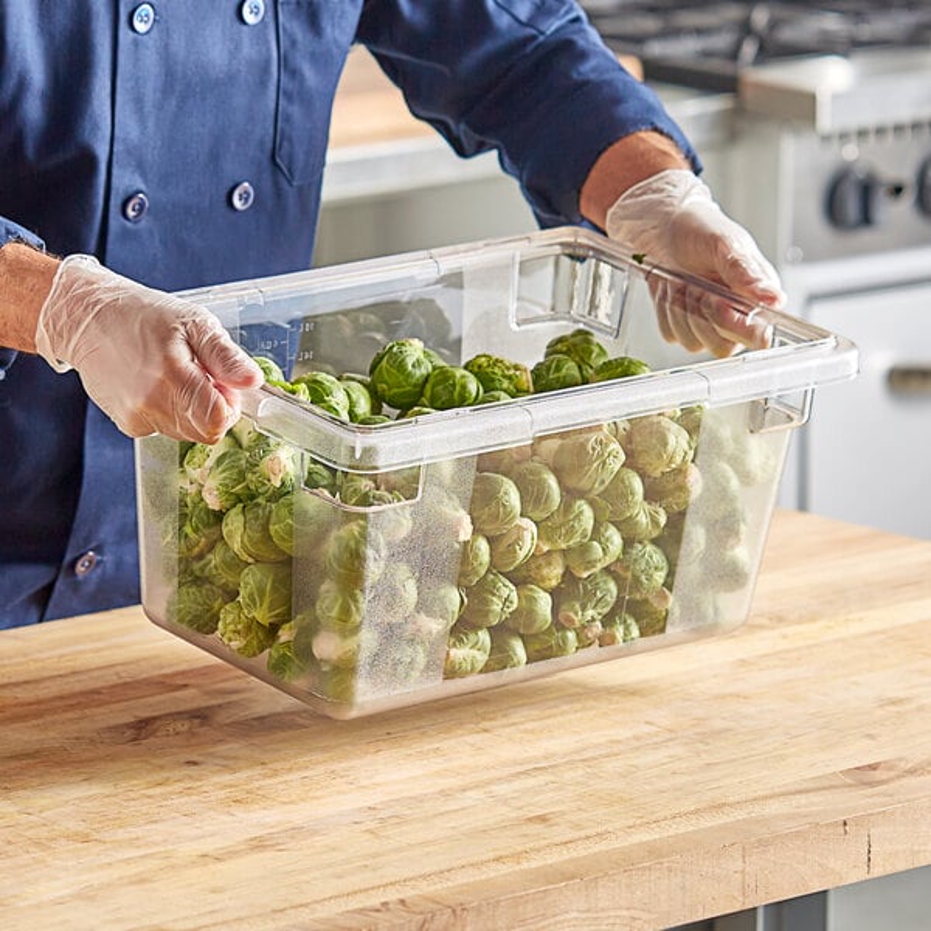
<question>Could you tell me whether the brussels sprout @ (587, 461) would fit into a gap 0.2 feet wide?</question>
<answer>Yes.</answer>
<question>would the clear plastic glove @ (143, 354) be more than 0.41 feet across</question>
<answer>No.</answer>
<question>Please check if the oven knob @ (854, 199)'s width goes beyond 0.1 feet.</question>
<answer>Yes.</answer>
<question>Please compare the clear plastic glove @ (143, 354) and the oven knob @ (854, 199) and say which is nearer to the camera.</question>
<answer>The clear plastic glove.</answer>
